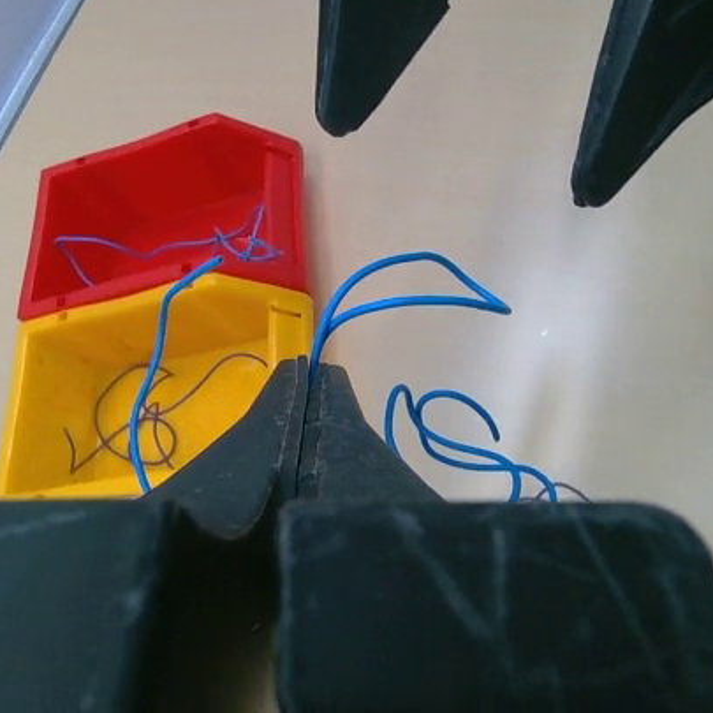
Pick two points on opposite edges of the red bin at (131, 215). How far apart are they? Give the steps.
True span ≈ 18.1 cm
Edges: (34, 225), (301, 200)
Span in pixels = √((301 − 34)² + (225 − 200)²) = 268 px
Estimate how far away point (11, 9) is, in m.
0.667
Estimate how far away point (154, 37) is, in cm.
63.4
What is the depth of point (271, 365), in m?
0.395
